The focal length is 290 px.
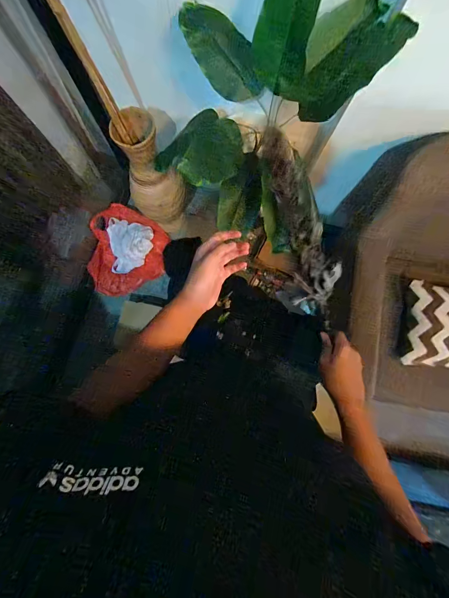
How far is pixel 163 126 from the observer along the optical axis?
110.5 centimetres

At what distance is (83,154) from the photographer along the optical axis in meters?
1.31

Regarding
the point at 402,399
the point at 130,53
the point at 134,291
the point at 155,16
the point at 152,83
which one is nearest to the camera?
the point at 155,16

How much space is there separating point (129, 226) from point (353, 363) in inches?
50.32

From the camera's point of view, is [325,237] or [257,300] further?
[325,237]

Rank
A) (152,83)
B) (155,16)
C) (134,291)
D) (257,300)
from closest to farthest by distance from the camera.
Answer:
(257,300), (155,16), (152,83), (134,291)

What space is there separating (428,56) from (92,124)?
120.8 cm

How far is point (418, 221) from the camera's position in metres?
0.79

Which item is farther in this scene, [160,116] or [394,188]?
[160,116]

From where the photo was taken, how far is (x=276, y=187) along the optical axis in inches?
26.24

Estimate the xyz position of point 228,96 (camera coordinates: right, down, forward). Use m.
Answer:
(0.009, -0.566, 0.763)

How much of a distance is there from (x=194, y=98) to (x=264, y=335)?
0.94 m

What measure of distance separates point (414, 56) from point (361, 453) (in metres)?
0.77

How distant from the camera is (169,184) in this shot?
1.15 m

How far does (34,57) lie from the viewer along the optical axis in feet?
2.96

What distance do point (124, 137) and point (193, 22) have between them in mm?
389

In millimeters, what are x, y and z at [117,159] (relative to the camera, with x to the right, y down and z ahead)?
(-549, -721, 1407)

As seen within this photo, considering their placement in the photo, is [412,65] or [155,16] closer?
[412,65]

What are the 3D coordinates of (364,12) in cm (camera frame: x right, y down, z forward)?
(30.1, -62.2, 58.8)

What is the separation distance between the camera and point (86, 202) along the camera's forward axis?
5.051 feet

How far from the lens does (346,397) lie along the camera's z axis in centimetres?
51.9

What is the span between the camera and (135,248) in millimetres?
1455

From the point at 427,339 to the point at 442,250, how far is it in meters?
0.30
